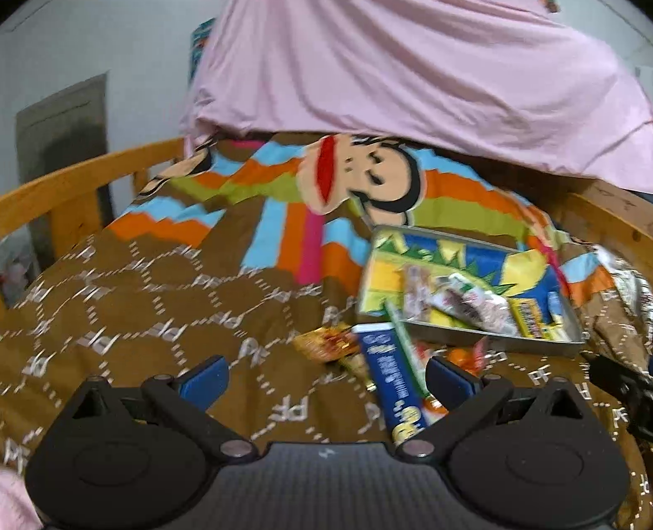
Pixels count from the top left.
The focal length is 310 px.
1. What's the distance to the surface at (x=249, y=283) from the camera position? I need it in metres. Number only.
0.409
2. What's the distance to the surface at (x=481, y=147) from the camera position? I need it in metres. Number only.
0.685
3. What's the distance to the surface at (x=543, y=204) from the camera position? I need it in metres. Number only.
0.797
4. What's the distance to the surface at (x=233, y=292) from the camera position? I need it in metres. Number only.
0.384
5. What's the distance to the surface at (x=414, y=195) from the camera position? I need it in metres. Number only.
0.648
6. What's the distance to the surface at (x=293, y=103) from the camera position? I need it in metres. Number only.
0.800
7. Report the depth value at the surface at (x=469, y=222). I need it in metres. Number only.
0.614
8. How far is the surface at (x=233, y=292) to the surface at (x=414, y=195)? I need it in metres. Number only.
0.450
